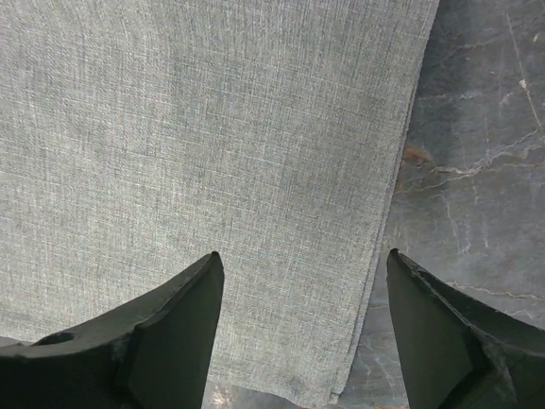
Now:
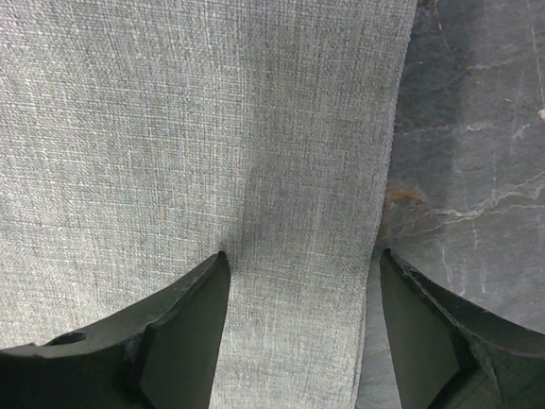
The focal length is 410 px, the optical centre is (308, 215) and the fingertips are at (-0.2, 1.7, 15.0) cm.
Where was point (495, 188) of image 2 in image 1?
[489, 148]
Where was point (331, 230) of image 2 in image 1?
[350, 184]
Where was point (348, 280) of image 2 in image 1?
[360, 234]
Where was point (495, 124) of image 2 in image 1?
[484, 92]
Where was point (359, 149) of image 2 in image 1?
[381, 123]
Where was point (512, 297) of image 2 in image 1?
[513, 252]
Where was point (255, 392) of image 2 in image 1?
[266, 335]
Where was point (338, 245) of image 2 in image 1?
[355, 198]
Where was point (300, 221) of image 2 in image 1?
[328, 173]
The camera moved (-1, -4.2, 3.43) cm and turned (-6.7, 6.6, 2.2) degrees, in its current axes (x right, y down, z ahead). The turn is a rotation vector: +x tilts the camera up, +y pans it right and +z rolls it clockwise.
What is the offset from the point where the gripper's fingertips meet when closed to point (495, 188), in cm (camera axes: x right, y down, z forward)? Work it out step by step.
Match in image 1: (489, 148)
Lens distortion: small
Corrected for the turn = (489, 148) rotated by (6.7, -6.6, -2.2) degrees = (435, 96)
Parallax in y = 96 - 188 = -92 px
Pixels from centre = 96 - 215 = -119 px
Depth = (focal length × move down - pixels from centre × move ahead) / parallax = (410 × (-4.2) - (-119) × 3.43) / (-92) = (-1722 - (-408.17)) / (-92) = -1313.83 / (-92) = 14.3 cm
Right of the camera = (x - centre x) × depth / focal length = (495 - 308) × 14.3 / 410 = 6.5 cm
Down from the camera = (y - centre y) × depth / focal length = (188 - 215) × 14.3 / 410 = -0.9 cm
Offset = (right, down, depth) - fingertips = (6.5, -0.9, 14.3) - (-0.2, 1.7, 15.0) = (6.7, -2.6, -0.7) cm
Is that point where the fingertips would close? no
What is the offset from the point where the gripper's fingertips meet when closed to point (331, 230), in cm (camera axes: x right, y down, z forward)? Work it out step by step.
Match in image 1: (350, 184)
Lens distortion: small
Corrected for the turn = (350, 184) rotated by (6.7, -6.6, -2.2) degrees = (301, 135)
Parallax in y = 135 - 230 = -95 px
Pixels from centre = 135 - 215 = -80 px
Depth = (focal length × move down - pixels from centre × move ahead) / parallax = (410 × (-4.2) - (-80) × 3.43) / (-95) = (-1722 - (-274.4)) / (-95) = -1447.6 / (-95) = 15.2 cm
Right of the camera = (x - centre x) × depth / focal length = (331 - 308) × 15.2 / 410 = 0.9 cm
Down from the camera = (y - centre y) × depth / focal length = (230 - 215) × 15.2 / 410 = 0.6 cm
Offset = (right, down, depth) - fingertips = (0.9, 0.6, 15.2) - (-0.2, 1.7, 15.0) = (1.1, -1.1, 0.2) cm
Is that point where the fingertips would close? maybe
